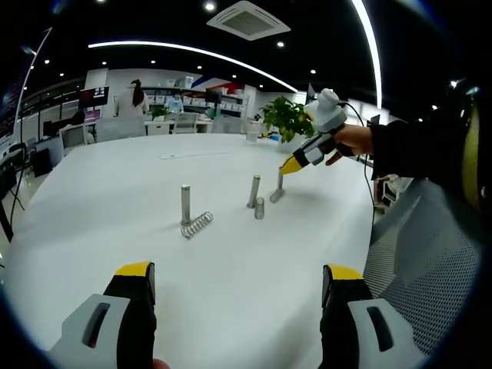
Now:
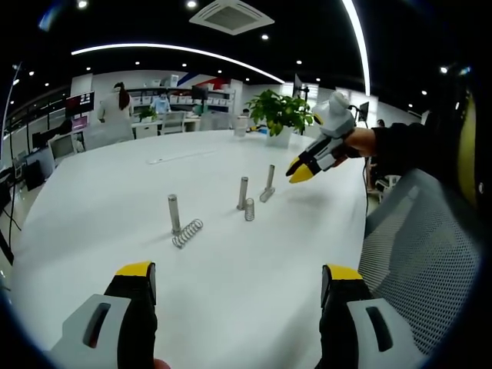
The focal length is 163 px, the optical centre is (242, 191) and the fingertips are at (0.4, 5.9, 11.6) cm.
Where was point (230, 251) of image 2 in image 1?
[238, 246]
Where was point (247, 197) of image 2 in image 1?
[257, 196]
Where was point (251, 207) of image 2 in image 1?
[261, 205]
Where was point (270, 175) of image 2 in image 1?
[280, 178]
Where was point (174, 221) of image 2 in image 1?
[185, 212]
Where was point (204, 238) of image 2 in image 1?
[213, 231]
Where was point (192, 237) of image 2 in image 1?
[201, 229]
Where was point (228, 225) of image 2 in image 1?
[238, 221]
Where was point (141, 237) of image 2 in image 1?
[149, 225]
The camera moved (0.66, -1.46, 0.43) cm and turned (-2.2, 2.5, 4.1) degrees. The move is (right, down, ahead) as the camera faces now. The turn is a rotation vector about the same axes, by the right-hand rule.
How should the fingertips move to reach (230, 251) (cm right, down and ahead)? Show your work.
Same point in image 1: (238, 246)
Lens distortion: too large to triangulate
Estimated depth: about 19.6 cm
Right of the camera: about -1.5 cm
Down from the camera: about 7.7 cm
Offset = (right, down, depth) - fingertips = (-1.5, 7.7, 19.6) - (0.4, 5.9, 11.6) = (-1.9, 1.8, 8.0) cm
Between the fingers? no
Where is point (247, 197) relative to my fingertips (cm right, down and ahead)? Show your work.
Same point in image 1: (257, 196)
Lens distortion: small
Corrected for the turn = (257, 196) rotated by (2.2, -2.5, -4.1) degrees = (250, 189)
Shift in y = 189 - 197 = -8 px, too small to triangulate
Estimated depth: about 32.8 cm
Right of the camera = (x - centre x) * depth / focal length = (247 - 242) * 32.8 / 163 = 1.0 cm
Down from the camera = (y - centre y) * depth / focal length = (197 - 191) * 32.8 / 163 = 1.2 cm
Offset = (right, down, depth) - fingertips = (1.0, 1.2, 32.8) - (0.4, 5.9, 11.6) = (0.6, -4.7, 21.2) cm
Between the fingers? no
